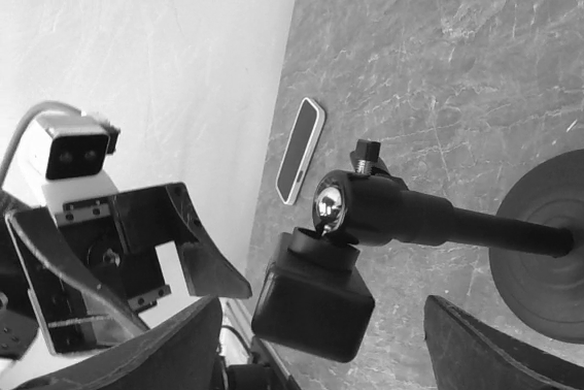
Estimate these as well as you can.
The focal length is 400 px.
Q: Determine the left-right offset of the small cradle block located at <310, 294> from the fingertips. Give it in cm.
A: Left: 0.4 centimetres.
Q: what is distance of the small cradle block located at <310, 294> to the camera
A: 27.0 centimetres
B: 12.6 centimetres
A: B
